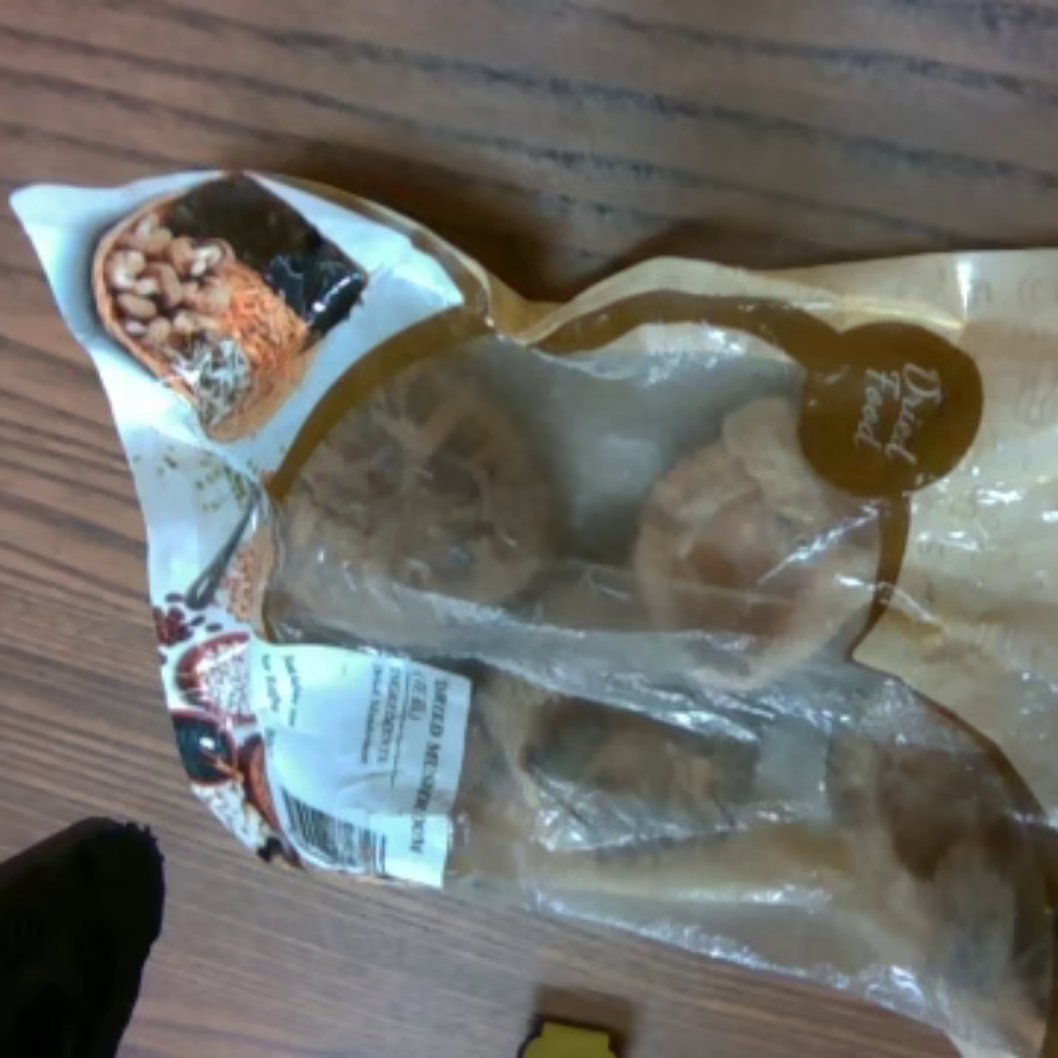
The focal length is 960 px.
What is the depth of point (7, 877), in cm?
7.7
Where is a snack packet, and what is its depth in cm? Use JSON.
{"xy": [727, 592], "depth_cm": 13.5}
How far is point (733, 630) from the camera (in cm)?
13.6
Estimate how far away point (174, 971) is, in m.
0.225
